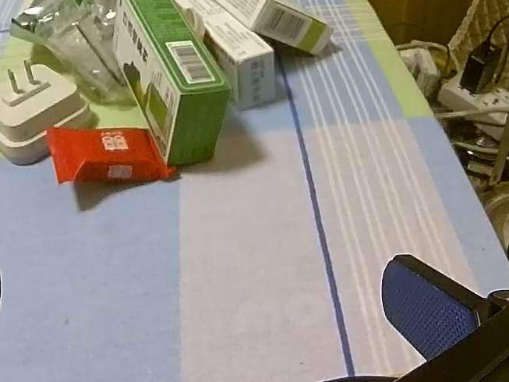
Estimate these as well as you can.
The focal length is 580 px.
Q1. Please tell me how long the red packet at column 86, row 155 is.
A1. 62mm.

